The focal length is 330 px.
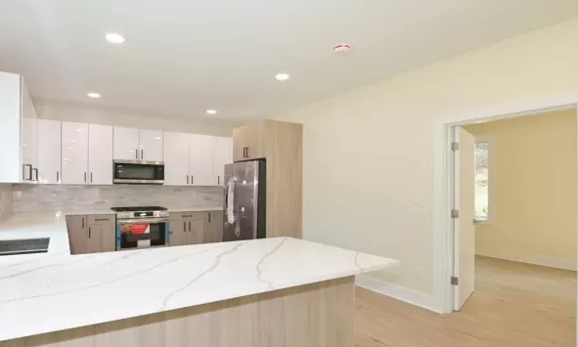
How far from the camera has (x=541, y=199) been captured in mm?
5446

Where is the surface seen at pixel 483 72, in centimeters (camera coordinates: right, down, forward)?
(167, -86, 296)

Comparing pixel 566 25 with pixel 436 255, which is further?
pixel 436 255

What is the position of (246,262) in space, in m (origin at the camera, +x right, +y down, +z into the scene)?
(-0.21, 0.45, 1.66)

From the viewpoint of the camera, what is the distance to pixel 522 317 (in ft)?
10.4

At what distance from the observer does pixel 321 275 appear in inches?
58.6

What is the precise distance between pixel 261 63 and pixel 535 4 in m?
2.10

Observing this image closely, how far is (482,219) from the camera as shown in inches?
241

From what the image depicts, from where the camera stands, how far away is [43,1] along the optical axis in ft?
6.84

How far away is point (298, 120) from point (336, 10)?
9.22 feet

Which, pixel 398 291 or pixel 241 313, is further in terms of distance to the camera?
pixel 398 291

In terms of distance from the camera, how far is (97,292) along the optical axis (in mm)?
1145

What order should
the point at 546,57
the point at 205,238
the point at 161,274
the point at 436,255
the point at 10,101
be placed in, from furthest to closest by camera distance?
1. the point at 205,238
2. the point at 436,255
3. the point at 546,57
4. the point at 10,101
5. the point at 161,274

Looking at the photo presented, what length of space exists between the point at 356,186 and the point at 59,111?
4.33 meters

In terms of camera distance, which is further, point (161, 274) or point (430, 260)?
point (430, 260)

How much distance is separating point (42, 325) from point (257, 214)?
11.8 feet

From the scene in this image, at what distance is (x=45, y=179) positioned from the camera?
4343 millimetres

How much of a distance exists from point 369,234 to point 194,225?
110 inches

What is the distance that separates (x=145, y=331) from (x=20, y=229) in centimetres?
227

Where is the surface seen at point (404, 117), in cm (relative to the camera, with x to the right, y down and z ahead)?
(121, -58, 358)

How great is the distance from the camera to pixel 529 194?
5.57 metres

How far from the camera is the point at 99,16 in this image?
2285 millimetres

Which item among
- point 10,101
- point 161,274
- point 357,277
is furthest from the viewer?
point 357,277
